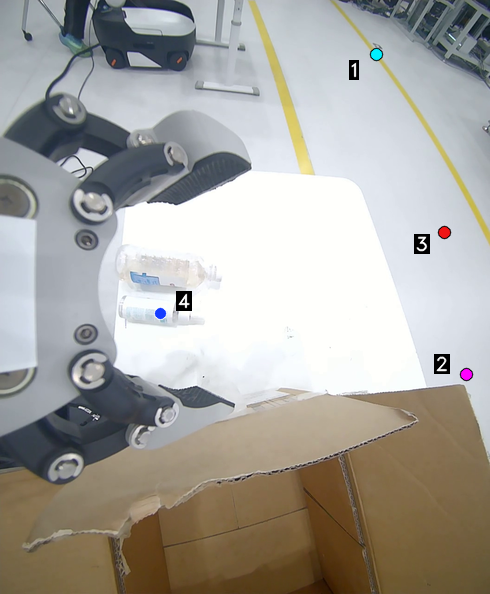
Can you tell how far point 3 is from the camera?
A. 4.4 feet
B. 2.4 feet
A.
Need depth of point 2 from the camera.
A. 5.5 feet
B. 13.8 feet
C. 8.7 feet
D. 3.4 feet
D.
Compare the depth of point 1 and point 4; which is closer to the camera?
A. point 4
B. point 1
A.
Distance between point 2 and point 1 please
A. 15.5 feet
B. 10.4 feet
B.
